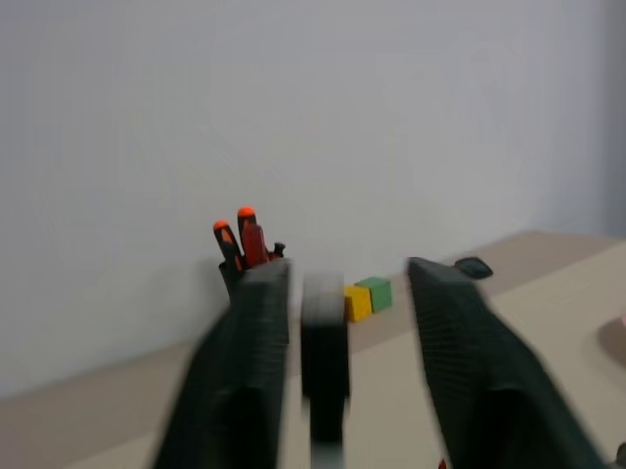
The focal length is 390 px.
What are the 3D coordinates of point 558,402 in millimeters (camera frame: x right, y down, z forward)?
(41, 28, 64)

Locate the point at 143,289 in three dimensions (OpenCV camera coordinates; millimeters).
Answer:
(-226, 69, 508)

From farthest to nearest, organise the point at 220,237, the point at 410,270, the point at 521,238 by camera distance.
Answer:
the point at 521,238 > the point at 220,237 > the point at 410,270

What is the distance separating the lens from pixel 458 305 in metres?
0.074

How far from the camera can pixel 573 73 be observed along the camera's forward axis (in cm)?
86.9

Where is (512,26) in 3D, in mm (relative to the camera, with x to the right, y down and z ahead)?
(406, -434, 782)

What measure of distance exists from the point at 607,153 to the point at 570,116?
0.610 ft

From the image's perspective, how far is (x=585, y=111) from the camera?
90.4 centimetres

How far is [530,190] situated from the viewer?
0.847 m

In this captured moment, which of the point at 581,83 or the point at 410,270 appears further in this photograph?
the point at 581,83

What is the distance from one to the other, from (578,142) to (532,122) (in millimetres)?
175

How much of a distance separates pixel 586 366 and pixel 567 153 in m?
0.709

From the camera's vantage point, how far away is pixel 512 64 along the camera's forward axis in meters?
0.791

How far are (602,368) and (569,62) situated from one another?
788mm

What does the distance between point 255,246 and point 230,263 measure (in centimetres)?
3.7

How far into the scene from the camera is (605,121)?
945 millimetres

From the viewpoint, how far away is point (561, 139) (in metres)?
0.879

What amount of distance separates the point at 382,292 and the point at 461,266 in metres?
0.164

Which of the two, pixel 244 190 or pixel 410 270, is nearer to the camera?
pixel 410 270

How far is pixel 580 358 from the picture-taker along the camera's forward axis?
0.374 meters

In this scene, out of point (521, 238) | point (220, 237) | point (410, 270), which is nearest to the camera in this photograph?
point (410, 270)

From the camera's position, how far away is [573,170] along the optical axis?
0.910m
